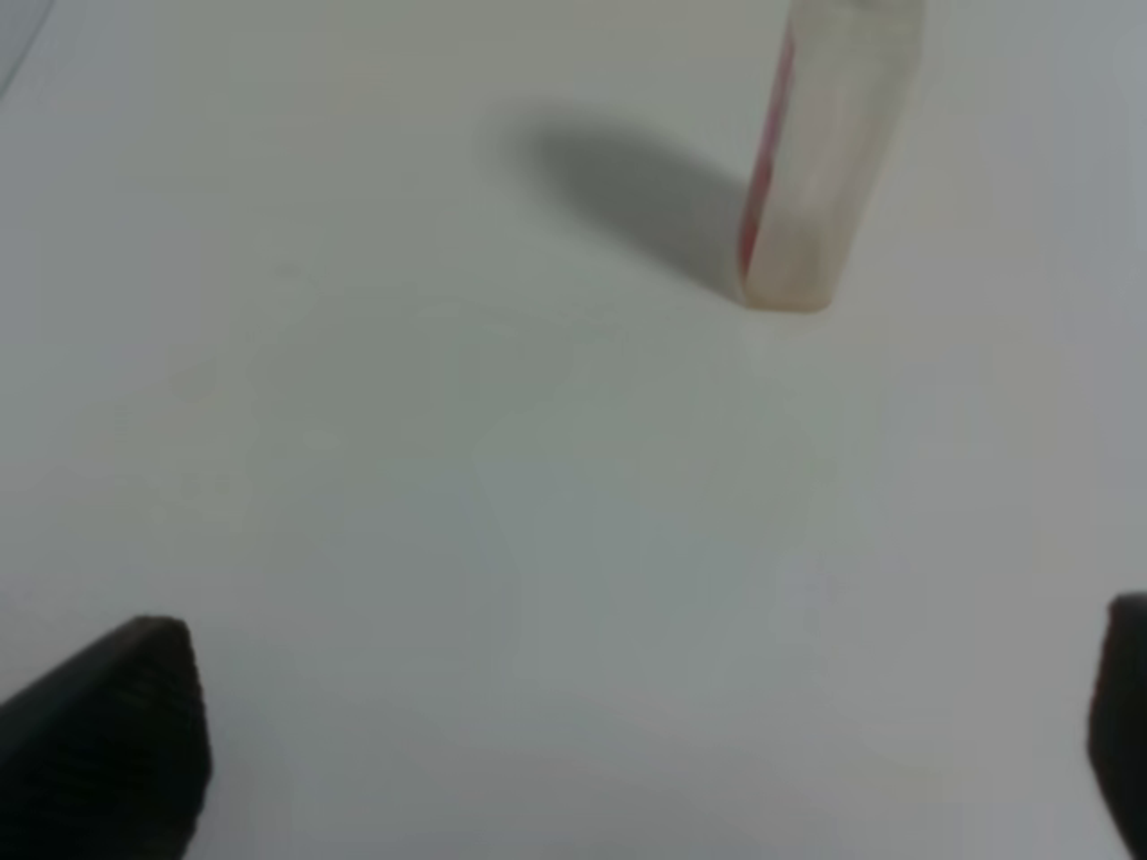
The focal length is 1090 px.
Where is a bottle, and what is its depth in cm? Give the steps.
Location: (850, 54)
Edges: (763, 136), (879, 162)
Apparent span = sqrt((879 - 763)^2 + (162 - 136)^2) = 119 px
Real span: about 4.0 cm
Distance from the camera = focal length * real span / apparent span = 1090 * 4.0 / 119 = 36.6 cm
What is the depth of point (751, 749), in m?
0.326
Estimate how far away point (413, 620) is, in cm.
34.6
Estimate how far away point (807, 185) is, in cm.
38.2
